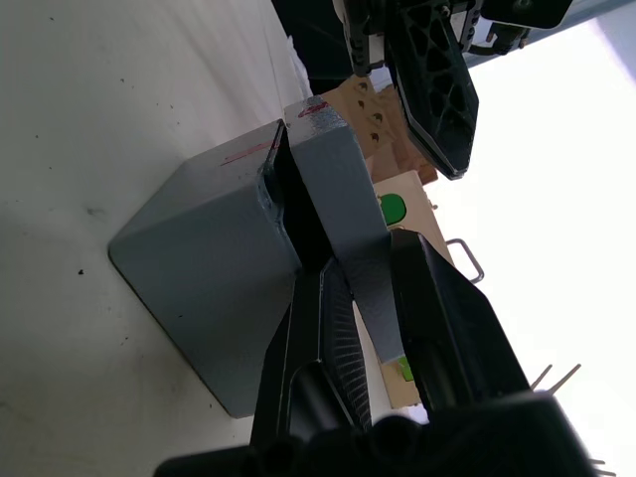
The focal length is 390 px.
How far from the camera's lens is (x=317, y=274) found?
90mm

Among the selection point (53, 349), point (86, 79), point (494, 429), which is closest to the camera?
point (494, 429)

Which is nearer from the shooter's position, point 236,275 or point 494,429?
point 494,429

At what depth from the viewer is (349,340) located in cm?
8.6

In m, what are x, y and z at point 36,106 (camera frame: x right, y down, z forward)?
(-0.059, -0.027, 0.080)

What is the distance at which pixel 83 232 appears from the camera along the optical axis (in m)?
0.083

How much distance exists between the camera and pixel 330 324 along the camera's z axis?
7.5 centimetres

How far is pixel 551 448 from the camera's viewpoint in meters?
0.041

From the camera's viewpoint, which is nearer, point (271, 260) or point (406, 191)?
point (271, 260)

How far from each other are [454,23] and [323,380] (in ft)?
0.542

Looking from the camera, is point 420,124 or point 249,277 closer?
point 249,277

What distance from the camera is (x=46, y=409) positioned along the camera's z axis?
0.215ft

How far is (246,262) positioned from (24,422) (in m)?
0.048

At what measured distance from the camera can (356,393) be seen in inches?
2.93

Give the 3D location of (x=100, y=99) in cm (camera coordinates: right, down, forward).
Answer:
(-5.7, -3.6, 10.1)

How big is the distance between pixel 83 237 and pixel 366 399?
69 millimetres

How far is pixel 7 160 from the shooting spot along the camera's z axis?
70 mm

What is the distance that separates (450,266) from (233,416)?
84mm

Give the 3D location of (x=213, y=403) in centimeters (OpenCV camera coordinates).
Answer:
(-3.1, 5.0, 11.5)

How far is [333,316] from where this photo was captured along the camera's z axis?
0.080m

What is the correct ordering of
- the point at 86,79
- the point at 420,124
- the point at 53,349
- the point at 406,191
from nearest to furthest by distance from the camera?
the point at 53,349 → the point at 86,79 → the point at 420,124 → the point at 406,191

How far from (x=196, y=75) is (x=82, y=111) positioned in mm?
92

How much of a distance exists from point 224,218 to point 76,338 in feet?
0.121
